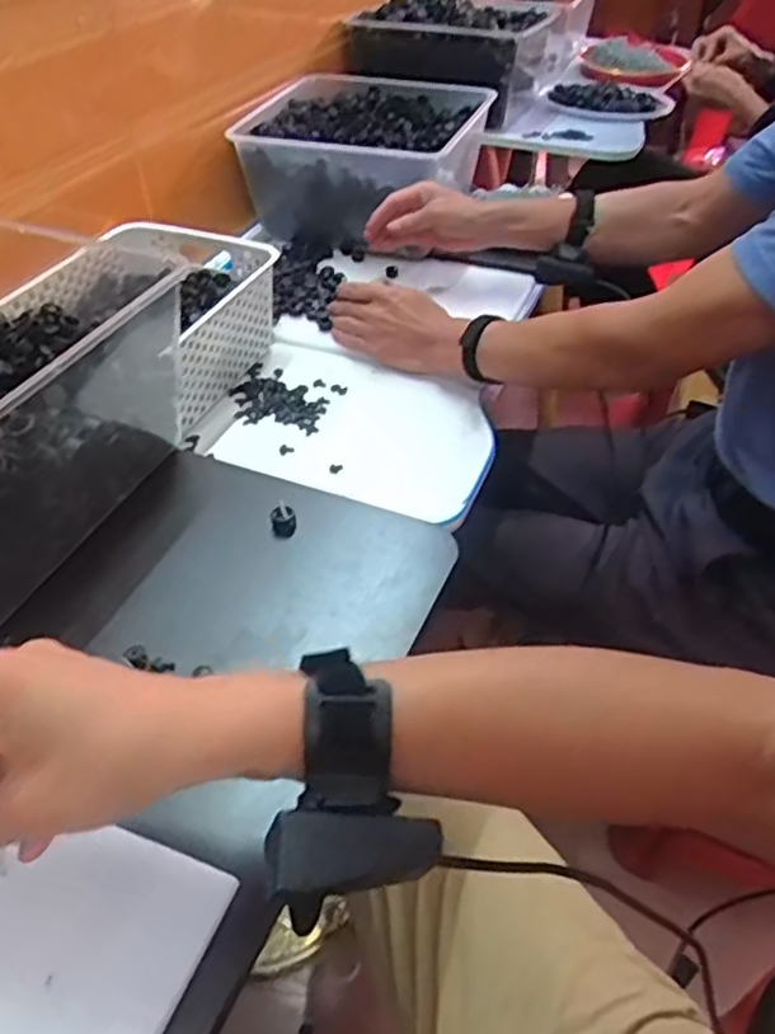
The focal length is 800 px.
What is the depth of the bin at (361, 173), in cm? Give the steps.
Endpoints: (226, 135), (480, 144)
True size: about 37.0 cm
Size in the image = sqrt((480 - 226)^2 + (144 - 135)^2) = 254 px
Distance from the camera = focal length * true size / size in the image = 800 * 37.0 / 254 = 116.5 cm
